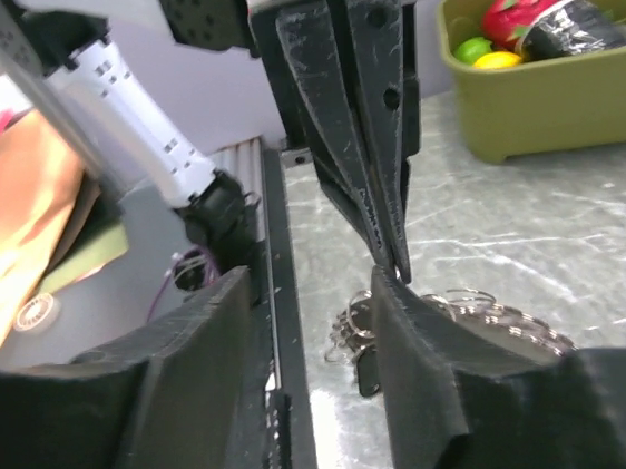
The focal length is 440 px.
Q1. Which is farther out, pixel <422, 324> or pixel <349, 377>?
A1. pixel <349, 377>

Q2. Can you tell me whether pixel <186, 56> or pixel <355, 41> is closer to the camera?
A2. pixel <355, 41>

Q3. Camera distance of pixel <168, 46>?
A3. Its depth is about 723 mm.

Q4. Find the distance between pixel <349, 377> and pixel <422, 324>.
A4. Close to 427 mm.

